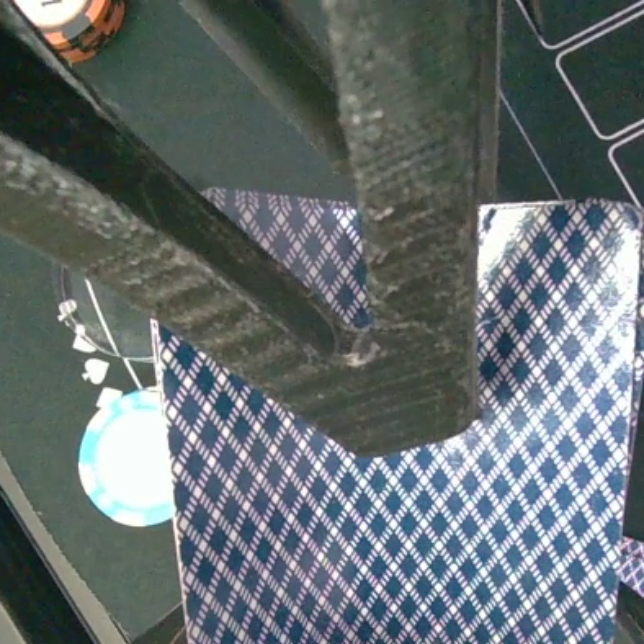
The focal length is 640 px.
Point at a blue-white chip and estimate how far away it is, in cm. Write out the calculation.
Location: (125, 456)
Endpoints: (117, 399), (130, 525)
Size in pixels = √((130 - 117)² + (525 - 399)²) = 127 px
Physical size ≈ 3.8 cm
Distance = focal length × physical size / size in pixels = 640 × 3.8 / 127 = 19.1 cm
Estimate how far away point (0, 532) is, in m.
0.22
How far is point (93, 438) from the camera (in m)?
0.19
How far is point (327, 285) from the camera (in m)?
0.07
